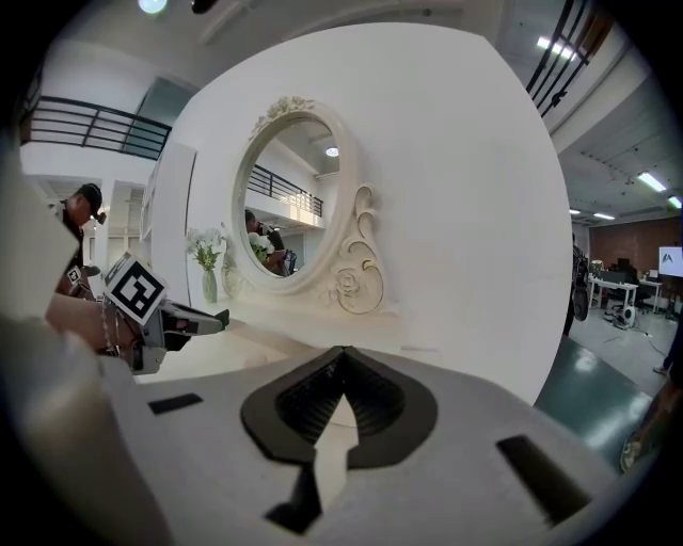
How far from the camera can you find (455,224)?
1.100 feet

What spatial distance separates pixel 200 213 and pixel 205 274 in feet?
1.587

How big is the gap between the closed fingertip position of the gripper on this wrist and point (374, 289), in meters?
0.275

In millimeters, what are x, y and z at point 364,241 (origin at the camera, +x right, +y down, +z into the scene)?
(46, -63, 367)

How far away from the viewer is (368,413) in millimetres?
76

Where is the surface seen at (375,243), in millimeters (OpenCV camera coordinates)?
(79, -65, 406)

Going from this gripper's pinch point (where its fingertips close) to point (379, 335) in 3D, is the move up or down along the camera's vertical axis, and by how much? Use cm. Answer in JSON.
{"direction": "down", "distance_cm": 8.7}

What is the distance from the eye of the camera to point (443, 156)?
324mm

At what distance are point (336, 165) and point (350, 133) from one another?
0.318ft

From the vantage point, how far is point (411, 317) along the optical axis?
1.261 ft

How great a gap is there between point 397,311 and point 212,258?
2.069 ft

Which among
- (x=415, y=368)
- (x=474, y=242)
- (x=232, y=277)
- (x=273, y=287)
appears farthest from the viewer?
(x=232, y=277)

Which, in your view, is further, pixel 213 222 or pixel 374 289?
pixel 213 222

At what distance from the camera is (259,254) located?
582 mm

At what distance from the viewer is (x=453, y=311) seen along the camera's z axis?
1.142 ft

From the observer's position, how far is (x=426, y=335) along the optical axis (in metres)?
0.372

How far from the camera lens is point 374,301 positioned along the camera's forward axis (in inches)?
14.58

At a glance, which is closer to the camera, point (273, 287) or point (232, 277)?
point (273, 287)

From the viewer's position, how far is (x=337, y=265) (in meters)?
0.404

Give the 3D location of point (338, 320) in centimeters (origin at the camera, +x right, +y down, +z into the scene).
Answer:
(-1.5, 13.5, 40.6)

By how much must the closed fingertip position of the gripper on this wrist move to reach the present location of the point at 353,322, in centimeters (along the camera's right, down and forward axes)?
(3.0, 8.2, 28.4)

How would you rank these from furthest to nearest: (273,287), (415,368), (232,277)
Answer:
(232,277) > (273,287) > (415,368)

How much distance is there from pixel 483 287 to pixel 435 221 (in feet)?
0.665

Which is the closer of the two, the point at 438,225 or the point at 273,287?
the point at 438,225

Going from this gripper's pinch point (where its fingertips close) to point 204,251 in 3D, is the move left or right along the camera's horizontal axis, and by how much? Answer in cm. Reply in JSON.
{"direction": "left", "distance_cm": 47.0}

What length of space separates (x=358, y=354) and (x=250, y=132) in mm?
851

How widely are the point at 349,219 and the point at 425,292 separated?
0.258 metres
